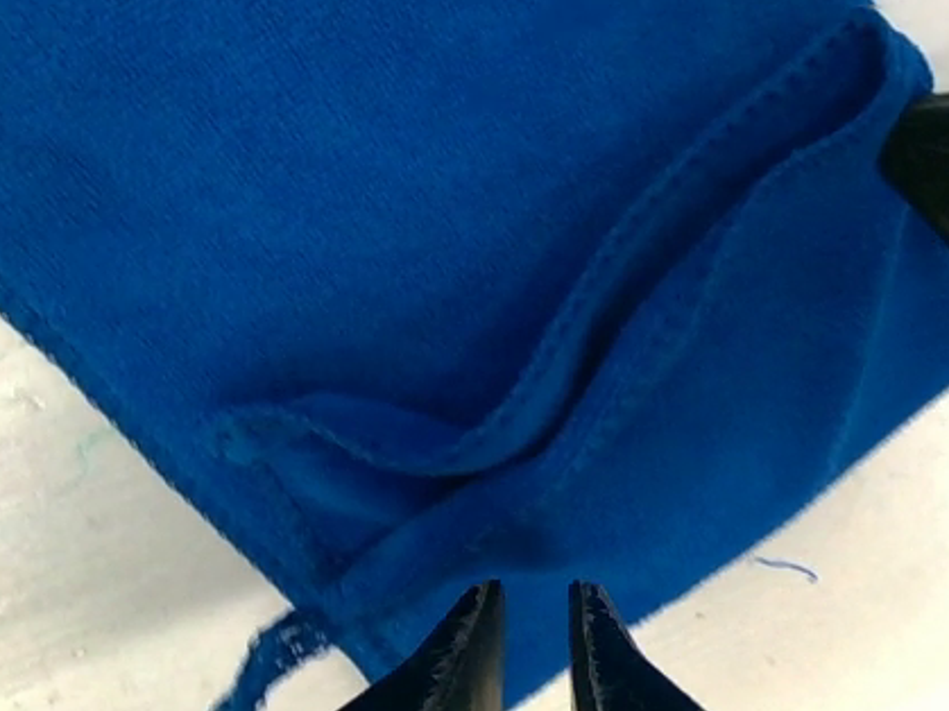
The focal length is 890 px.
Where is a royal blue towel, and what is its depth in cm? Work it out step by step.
Position in the image: (469, 236)
Endpoints: (33, 338), (909, 101)
Apparent span = √((909 − 33)² + (338 − 101)²) = 907 px
True span ≈ 14.5 cm
Depth = focal length × true span ÷ apparent span = 890 × 14.5 ÷ 907 = 14.2 cm
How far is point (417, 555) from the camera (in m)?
0.161
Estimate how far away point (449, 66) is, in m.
0.135
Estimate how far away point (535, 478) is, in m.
0.161
